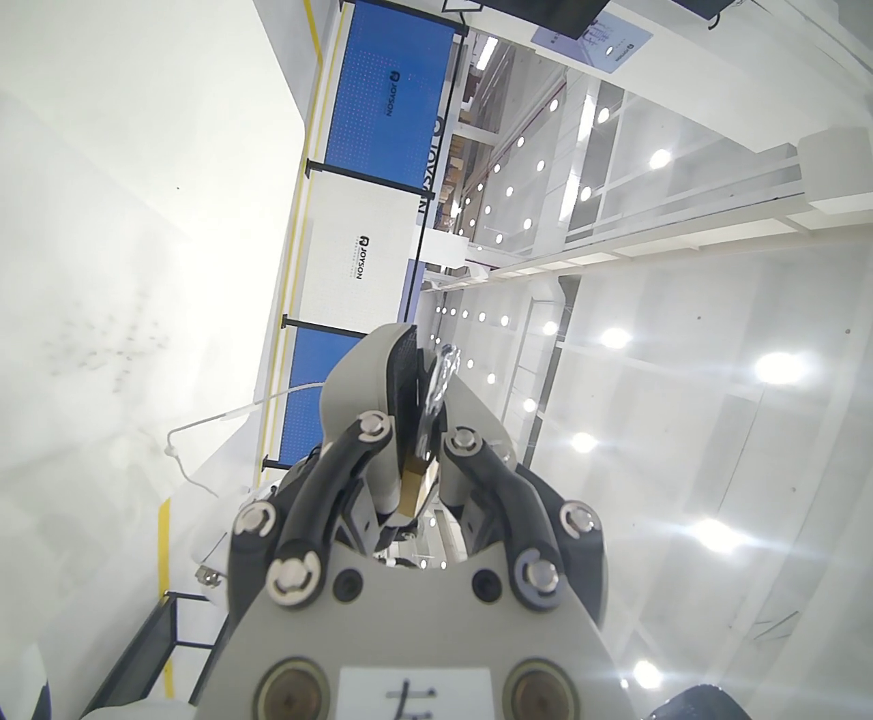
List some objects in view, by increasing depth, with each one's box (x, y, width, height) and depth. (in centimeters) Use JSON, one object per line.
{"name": "blue barrier panel", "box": [325, 0, 130, 188], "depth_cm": 266.5}
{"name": "white barrier panel", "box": [299, 172, 120, 161], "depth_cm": 291.4}
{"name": "blue barrier panel", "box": [279, 328, 80, 136], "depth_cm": 310.7}

